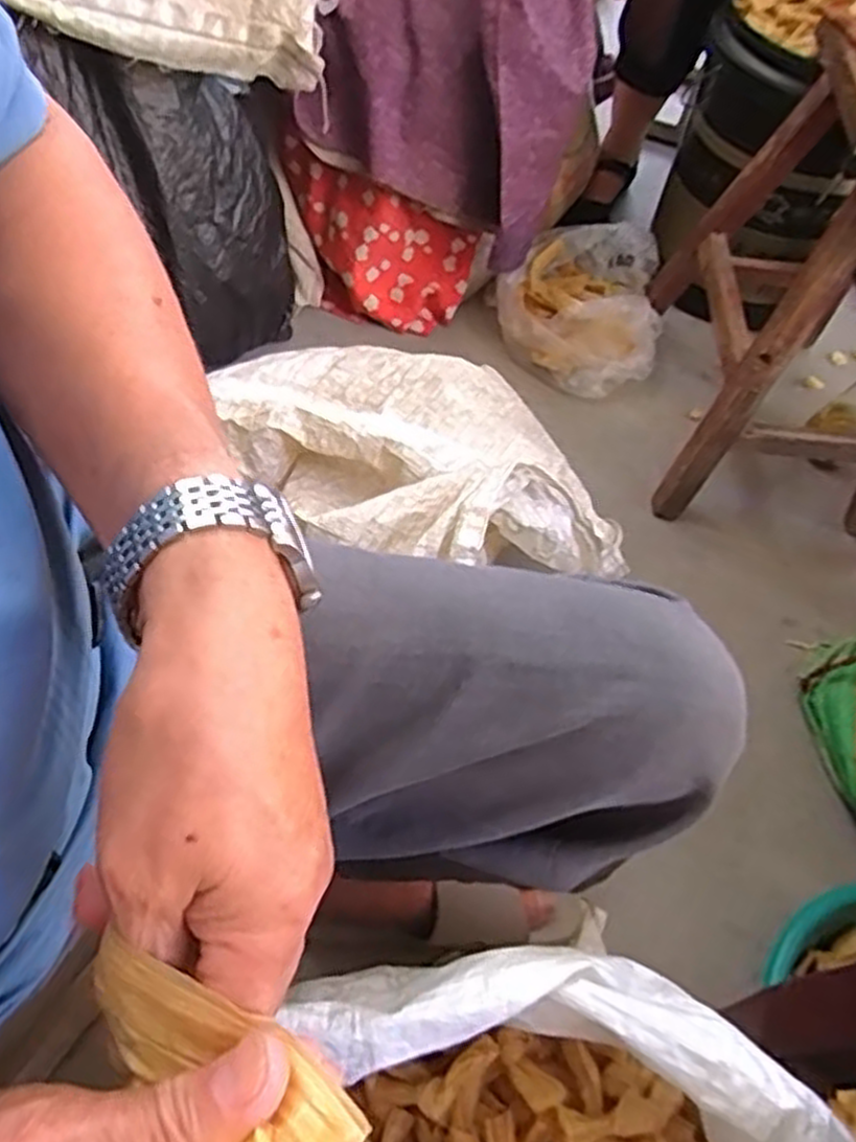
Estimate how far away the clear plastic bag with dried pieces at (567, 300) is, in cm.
116.5
